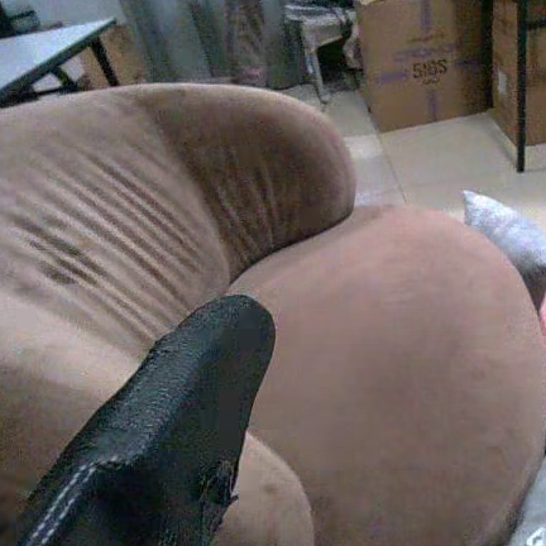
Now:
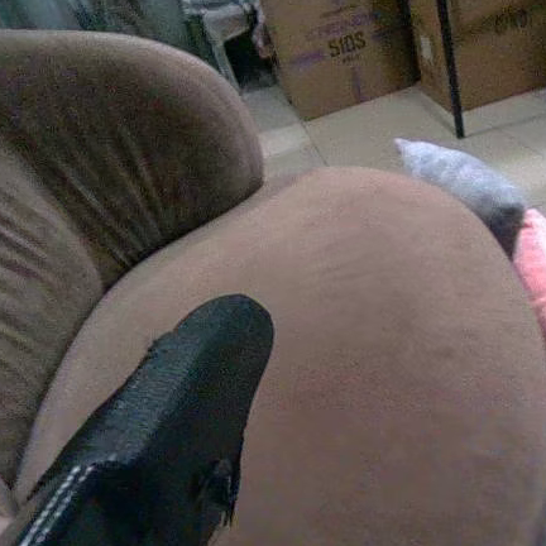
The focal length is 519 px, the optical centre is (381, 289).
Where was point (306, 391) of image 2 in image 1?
[382, 385]
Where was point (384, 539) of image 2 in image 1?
[423, 483]
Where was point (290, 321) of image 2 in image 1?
[373, 334]
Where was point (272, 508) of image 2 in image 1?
[356, 455]
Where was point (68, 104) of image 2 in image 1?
[228, 144]
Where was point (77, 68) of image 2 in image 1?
[238, 119]
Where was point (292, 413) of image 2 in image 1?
[372, 398]
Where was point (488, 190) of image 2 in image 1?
[529, 250]
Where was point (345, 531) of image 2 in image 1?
[400, 475]
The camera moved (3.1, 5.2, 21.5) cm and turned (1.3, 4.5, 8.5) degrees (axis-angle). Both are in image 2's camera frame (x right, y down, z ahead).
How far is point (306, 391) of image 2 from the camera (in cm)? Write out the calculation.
In image 1: (382, 385)
Lens distortion: small
With the camera's turn undone = (382, 385) rotated by (-1.3, -4.5, -8.5) degrees = (356, 399)
Parallax in x = 356 - 306 = 50 px
Pixels from centre = 356 - 381 = -25 px
Depth = (focal length * move right - pixels from centre * move ahead) / parallax = (519 * 3.1 - (-25) * 21.5) / 50 = (1608.9 - (-537.5)) / 50 = 2146.4 / 50 = 42.9 cm
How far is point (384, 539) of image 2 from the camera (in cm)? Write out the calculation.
In image 1: (423, 483)
Lens distortion: small
With the camera's turn undone = (423, 483) rotated by (-1.3, -4.5, -8.5) degrees = (412, 490)
Parallax in y = 490 - 539 = -49 px
Pixels from centre = 490 - 289 = 201 px
Depth = (focal length * move down - pixels from centre * move ahead) / parallax = (519 * 5.2 - 201 * 21.5) / (-49) = (2698.8 - 4321.5) / (-49) = -1622.7 / (-49) = 33.1 cm
